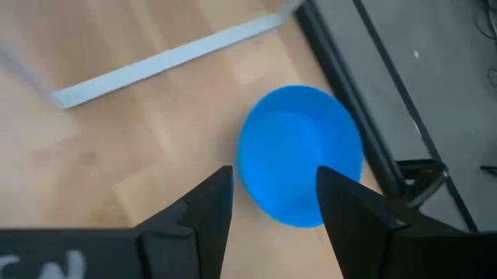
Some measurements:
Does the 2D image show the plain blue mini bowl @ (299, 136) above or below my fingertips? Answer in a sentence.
In the 2D image, the plain blue mini bowl @ (299, 136) is above the fingertips.
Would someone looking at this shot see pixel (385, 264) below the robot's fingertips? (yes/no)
Yes.
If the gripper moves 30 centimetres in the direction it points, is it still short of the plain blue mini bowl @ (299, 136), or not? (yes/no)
No.
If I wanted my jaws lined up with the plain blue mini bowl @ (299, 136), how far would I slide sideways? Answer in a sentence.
Lining my fingers up with the plain blue mini bowl @ (299, 136) takes a sideways move of 4.3 centimetres to the right.
